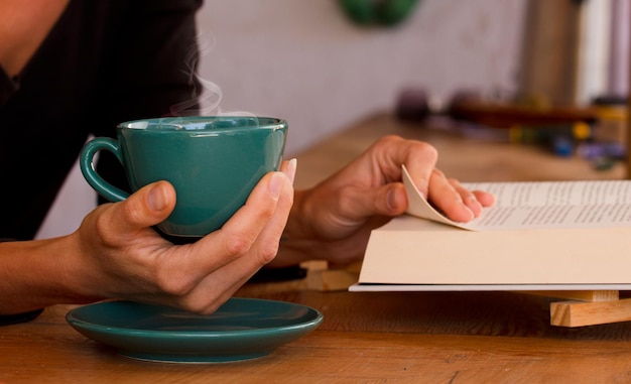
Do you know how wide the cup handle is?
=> 1.0 inches
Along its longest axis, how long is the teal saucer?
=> 5.9 inches
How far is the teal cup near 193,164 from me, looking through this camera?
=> 33.4 inches
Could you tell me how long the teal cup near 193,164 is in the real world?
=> 4.6 inches
